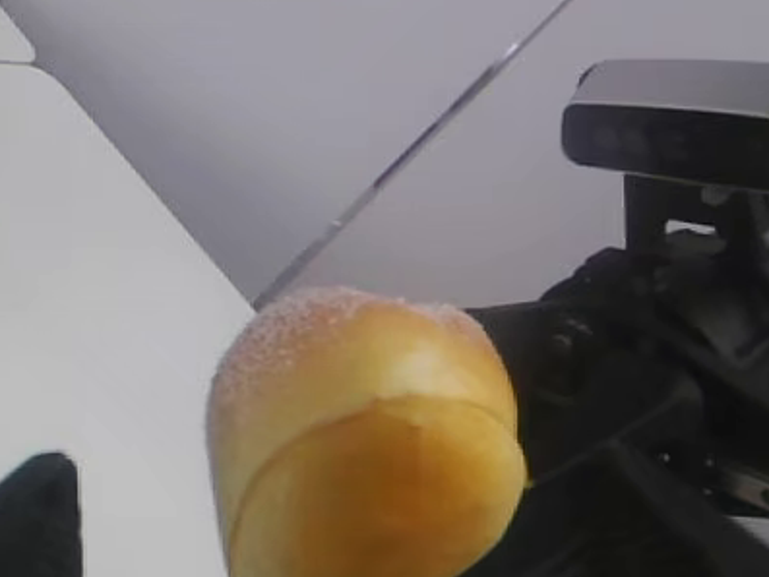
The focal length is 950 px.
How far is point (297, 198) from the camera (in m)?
0.977
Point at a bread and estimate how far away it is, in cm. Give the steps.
Position in the image: (369, 465)
Opposite edges: (220, 513), (525, 471)
Size in pixels = sqrt((525 - 220)**2 + (513 - 471)**2) = 308 px
Real size ~ 5.1 cm
Distance = focal length * real size / size in pixels = 950 * 5.1 / 308 = 15.7 cm
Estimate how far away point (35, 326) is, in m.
0.623
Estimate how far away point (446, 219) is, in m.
0.934
